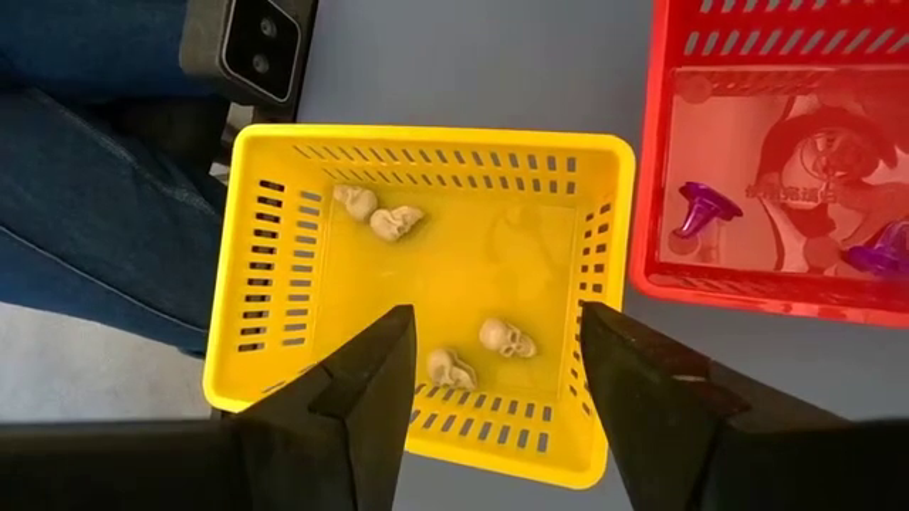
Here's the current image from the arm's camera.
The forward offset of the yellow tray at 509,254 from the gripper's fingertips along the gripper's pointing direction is 0.101m.
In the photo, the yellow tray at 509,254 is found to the right of the gripper.
